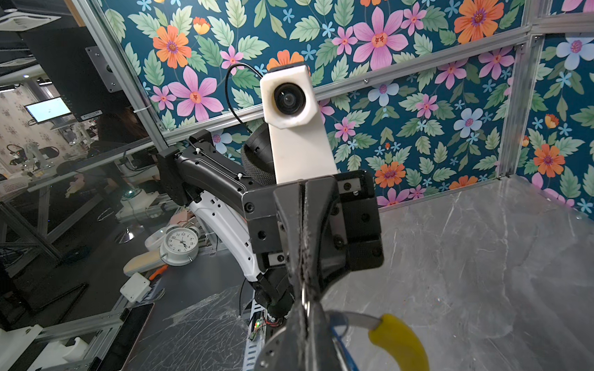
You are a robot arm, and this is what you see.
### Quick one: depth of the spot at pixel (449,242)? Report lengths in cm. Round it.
59 centimetres from the camera.

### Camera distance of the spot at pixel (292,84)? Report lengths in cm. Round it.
Roughly 15 centimetres from the viewpoint.

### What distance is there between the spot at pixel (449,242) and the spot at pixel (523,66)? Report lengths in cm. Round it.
The distance is about 50 centimetres.

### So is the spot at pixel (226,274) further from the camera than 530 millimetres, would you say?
Yes.

